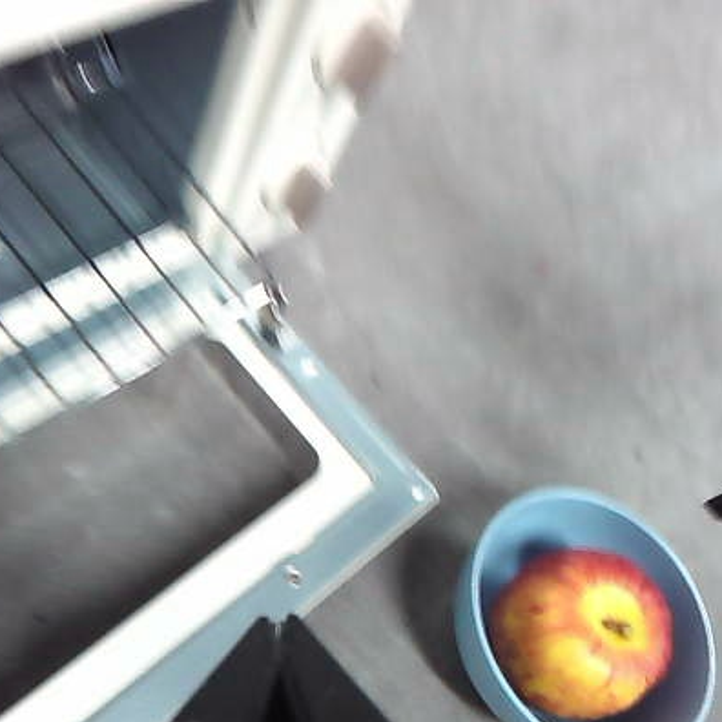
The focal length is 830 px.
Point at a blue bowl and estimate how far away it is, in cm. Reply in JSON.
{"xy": [555, 518], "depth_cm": 40.8}
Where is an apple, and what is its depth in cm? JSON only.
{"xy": [580, 628], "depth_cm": 36.1}
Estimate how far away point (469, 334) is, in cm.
50.6
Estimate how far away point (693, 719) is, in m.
0.358
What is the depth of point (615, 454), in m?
0.497
